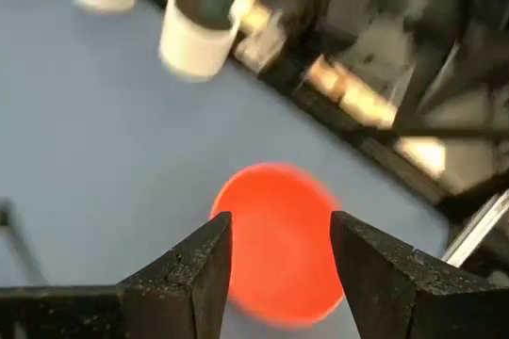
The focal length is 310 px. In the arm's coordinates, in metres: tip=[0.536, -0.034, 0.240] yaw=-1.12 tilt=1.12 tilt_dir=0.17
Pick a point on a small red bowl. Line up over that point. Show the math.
Small red bowl: pixel (286, 287)
Spot straight below the gripper: (144, 336)
Error right in the image ~ 0.128 m
Error up in the image ~ 0.056 m
Image right, in the arm's axes = (cos(yaw), sin(yaw)) = (cos(-1.12), sin(-1.12)) = (0.436, -0.900)
Image up, in the arm's axes = (-sin(yaw), cos(yaw)) = (0.900, 0.436)
Move = error right * image right + error up * image up = 0.128 * (0.436, -0.900) + 0.056 * (0.900, 0.436) = (0.106, -0.091) m
Goal = tip + move = (0.536, -0.034) + (0.106, -0.091) = (0.642, -0.125) m
Length of the move = sqrt(0.106**2 + (-0.091)**2) = 0.140 m
Lined up to begin with (within 0.02 m)? 0.140 >= 0.02, so no
